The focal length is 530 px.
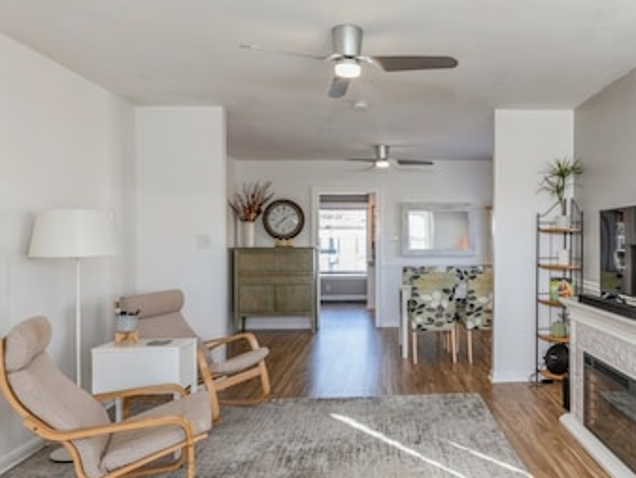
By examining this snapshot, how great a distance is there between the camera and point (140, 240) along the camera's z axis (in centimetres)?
516

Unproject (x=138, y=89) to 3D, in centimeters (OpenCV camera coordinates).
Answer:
(-136, -117, 458)

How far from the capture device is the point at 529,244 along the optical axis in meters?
4.65

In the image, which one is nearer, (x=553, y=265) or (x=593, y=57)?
(x=593, y=57)

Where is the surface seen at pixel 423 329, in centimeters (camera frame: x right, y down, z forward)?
(116, 98, 564)

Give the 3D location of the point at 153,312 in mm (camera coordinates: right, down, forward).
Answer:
(-1191, 562, 4332)

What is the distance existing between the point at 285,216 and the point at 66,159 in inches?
176

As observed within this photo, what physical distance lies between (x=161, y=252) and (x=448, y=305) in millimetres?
2854

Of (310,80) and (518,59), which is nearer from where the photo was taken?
(518,59)

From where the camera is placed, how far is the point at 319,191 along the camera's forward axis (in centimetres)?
833

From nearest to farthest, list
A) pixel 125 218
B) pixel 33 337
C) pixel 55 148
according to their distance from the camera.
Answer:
pixel 33 337, pixel 55 148, pixel 125 218

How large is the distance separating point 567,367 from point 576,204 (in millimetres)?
1485

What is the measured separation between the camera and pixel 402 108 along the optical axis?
4849mm

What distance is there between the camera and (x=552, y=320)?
15.3ft

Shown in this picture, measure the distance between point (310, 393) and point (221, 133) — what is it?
2.46 m

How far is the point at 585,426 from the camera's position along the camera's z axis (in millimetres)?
3210

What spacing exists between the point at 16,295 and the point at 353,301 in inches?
295

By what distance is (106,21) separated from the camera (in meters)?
3.18

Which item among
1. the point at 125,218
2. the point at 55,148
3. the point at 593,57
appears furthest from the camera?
the point at 125,218

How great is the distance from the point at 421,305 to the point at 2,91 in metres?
3.89

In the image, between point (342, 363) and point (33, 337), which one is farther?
point (342, 363)

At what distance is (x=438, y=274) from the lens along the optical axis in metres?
5.56

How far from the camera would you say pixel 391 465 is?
3.08 meters
